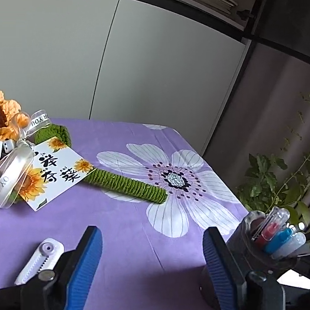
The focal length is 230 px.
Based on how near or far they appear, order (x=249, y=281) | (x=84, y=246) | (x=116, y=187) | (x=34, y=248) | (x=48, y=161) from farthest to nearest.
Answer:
(x=116, y=187), (x=48, y=161), (x=34, y=248), (x=84, y=246), (x=249, y=281)

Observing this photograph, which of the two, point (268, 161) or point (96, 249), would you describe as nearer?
point (96, 249)

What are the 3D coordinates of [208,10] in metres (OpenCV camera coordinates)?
(0.183, -0.507, 0.659)

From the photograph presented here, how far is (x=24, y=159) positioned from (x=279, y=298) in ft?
0.884

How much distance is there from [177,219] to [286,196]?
50.0cm

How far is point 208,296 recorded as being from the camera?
7.96 inches

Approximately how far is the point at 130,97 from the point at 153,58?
0.484ft

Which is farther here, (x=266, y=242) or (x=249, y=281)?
(x=266, y=242)

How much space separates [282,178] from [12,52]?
0.907 m

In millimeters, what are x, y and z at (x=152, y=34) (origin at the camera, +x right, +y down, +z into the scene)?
(-8, -370, 627)

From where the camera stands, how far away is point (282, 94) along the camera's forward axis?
727 millimetres

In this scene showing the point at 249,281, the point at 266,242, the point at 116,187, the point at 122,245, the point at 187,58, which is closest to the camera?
the point at 249,281

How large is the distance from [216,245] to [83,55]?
24.72 inches

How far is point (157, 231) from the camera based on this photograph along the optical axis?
280 millimetres

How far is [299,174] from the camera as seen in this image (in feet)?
2.031

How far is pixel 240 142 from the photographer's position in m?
0.912

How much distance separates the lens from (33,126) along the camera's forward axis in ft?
1.028

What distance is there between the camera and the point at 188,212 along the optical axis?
0.330m

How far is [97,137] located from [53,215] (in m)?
0.220

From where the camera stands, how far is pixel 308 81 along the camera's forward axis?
24.90 inches

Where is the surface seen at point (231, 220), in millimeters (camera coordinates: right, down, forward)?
(124, 103, 342)

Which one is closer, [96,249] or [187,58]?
[96,249]

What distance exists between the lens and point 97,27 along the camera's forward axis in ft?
1.809
